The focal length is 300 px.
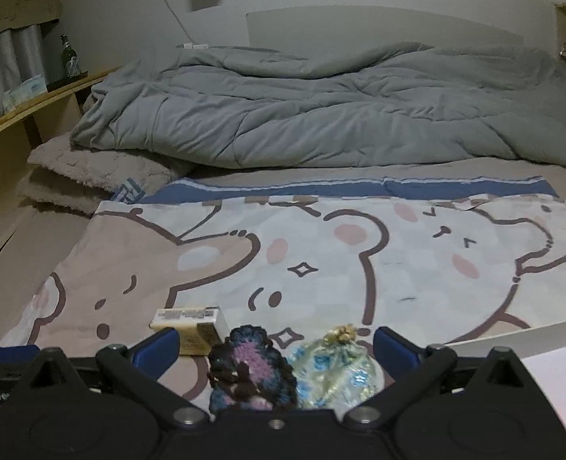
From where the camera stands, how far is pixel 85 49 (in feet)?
3.11

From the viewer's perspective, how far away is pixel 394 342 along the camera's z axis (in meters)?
0.10

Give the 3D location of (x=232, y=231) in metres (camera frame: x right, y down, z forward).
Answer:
(-0.077, 0.002, 0.449)

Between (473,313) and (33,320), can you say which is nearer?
(473,313)

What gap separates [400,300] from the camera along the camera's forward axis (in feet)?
1.03

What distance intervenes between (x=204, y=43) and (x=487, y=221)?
111.4 centimetres

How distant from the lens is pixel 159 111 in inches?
23.49

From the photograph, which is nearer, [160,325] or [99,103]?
[160,325]

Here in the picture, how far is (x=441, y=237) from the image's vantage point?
0.39m

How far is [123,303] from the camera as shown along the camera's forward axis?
0.37 meters

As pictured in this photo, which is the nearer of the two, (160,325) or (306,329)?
(160,325)

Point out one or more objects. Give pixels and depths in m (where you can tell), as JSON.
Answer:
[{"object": "beige fleece pillow", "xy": [88, 173], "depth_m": 0.567}, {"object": "crumpled grey duvet", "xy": [333, 105], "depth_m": 0.673}, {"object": "pouch", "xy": [337, 372], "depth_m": 0.223}, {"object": "wooden shelf", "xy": [13, 116]}, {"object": "white tray", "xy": [514, 337], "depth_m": 0.203}, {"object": "yellow box", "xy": [192, 328], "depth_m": 0.265}]

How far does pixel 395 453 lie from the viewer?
0.04 metres

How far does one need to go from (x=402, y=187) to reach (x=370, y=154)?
0.14m

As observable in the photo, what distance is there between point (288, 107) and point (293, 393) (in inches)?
24.16

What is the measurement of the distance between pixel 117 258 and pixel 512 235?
24.98 inches

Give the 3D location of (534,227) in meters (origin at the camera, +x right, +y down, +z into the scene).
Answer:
(0.422, -0.015, 0.370)

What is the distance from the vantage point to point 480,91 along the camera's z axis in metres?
0.64
